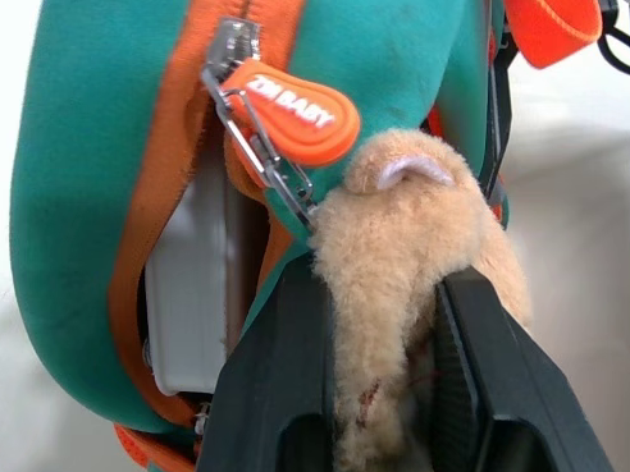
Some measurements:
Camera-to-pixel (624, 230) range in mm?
297 mm.
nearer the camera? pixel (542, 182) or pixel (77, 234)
Pixel (77, 234).
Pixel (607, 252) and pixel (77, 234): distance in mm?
293 mm.
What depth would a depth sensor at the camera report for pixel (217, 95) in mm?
79 mm.
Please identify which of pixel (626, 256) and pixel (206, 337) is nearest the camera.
Pixel (206, 337).
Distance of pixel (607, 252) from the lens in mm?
290 mm.
